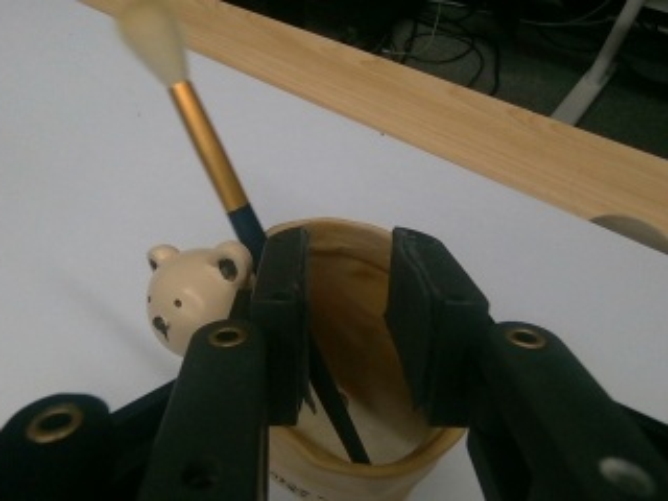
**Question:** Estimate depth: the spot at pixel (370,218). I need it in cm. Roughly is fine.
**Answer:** 24 centimetres

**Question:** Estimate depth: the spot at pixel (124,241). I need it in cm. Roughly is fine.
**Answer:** 23 centimetres

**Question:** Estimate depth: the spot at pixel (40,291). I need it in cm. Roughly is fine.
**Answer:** 22 centimetres

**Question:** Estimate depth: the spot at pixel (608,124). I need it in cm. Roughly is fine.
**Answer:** 134 centimetres

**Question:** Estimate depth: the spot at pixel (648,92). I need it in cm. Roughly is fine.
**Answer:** 142 centimetres

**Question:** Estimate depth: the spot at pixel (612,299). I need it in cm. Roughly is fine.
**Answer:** 21 centimetres

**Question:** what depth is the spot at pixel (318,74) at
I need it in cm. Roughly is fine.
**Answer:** 35 centimetres

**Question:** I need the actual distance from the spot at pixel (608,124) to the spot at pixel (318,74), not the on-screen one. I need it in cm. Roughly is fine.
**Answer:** 129 centimetres

